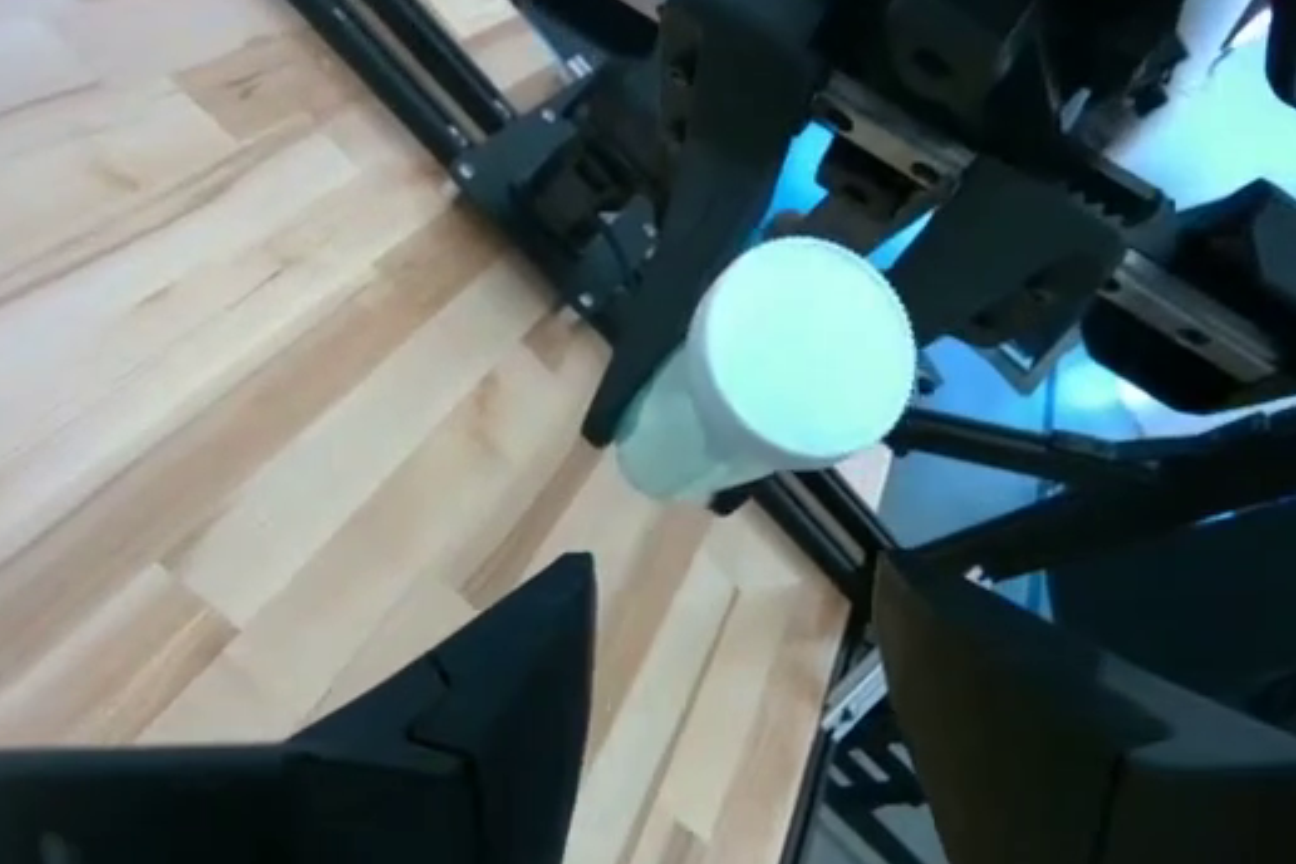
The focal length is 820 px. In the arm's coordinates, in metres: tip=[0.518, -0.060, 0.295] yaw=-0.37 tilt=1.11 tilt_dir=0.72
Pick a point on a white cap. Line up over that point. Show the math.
White cap: pixel (799, 340)
Where the gripper would land: (146, 825)
Gap right in the image ~ -0.019 m, ignoring height (the point only appears right of the landing spot because of the viewpoint)
Gap up in the image ~ 0.015 m
Image right, in the arm's axes = (cos(yaw), sin(yaw)) = (cos(-0.37), sin(-0.37)) = (0.932, -0.362)
Image up, in the arm's axes = (-sin(yaw), cos(yaw)) = (0.362, 0.932)
Move = gap right * image right + gap up * image up = -0.019 * (0.932, -0.362) + 0.015 * (0.362, 0.932) = (-0.012, 0.021) m
Target = tip + move = (0.518, -0.060) + (-0.012, 0.021) = (0.506, -0.039) m
Distance to move = sqrt((-0.012)**2 + 0.021**2) = 0.024 m
Lined up to begin with (within 0.02 m)? 0.024 >= 0.02, so no
